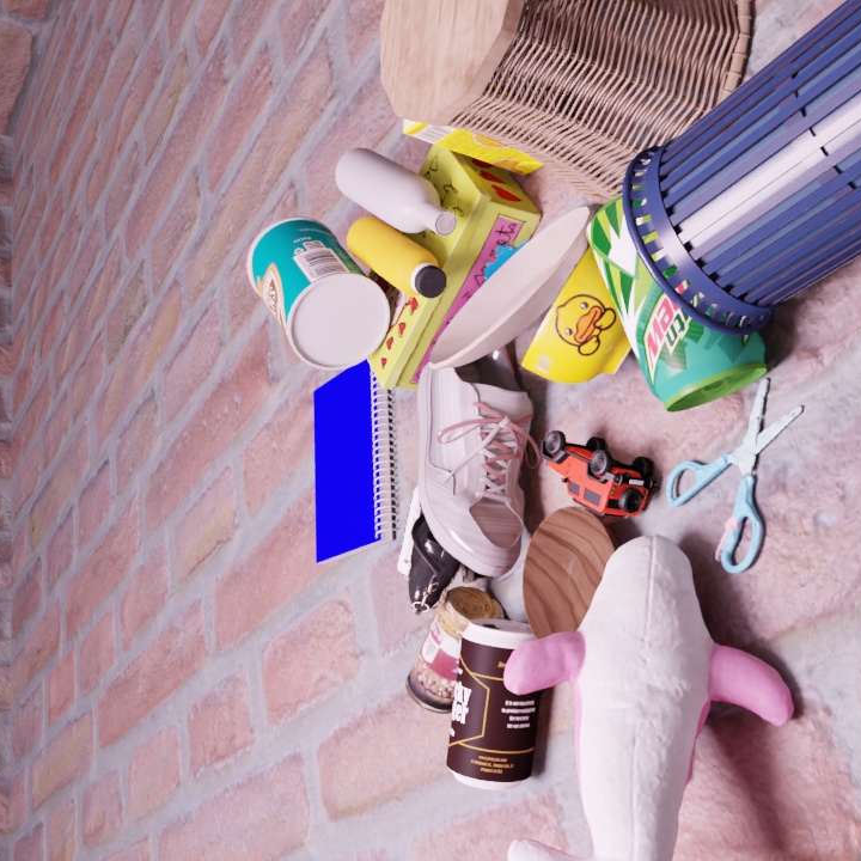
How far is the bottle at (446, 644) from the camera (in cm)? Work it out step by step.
Opposite edges: (485, 591), (418, 703)
Physical span ≈ 11.8 cm
Span in the image = sqrt((485 - 418)^2 + (703 - 591)^2) = 131 px
Focal length ≈ 1100 px
Distance from the camera = focal length * physical span / span in the image = 1100 * 11.8 / 131 = 99.1 cm
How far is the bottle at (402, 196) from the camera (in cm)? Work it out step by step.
Opposite edges: (338, 160), (453, 231)
Physical span ≈ 12.4 cm
Span in the image = sqrt((453 - 338)^2 + (231 - 160)^2) = 135 px
Distance from the camera = focal length * physical span / span in the image = 1100 * 12.4 / 135 = 101.0 cm
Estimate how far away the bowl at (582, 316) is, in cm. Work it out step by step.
Opposite edges: (593, 253), (521, 367)
Physical span ≈ 10.3 cm
Span in the image = sqrt((593 - 521)^2 + (367 - 253)^2) = 135 px
Distance from the camera = focal length * physical span / span in the image = 1100 * 10.3 / 135 = 83.9 cm
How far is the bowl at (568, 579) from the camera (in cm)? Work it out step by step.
Opposite edges: (591, 512), (535, 637)
Physical span ≈ 10.8 cm
Span in the image = sqrt((591 - 535)^2 + (637 - 512)^2) = 137 px
Distance from the camera = focal length * physical span / span in the image = 1100 * 10.8 / 137 = 86.7 cm
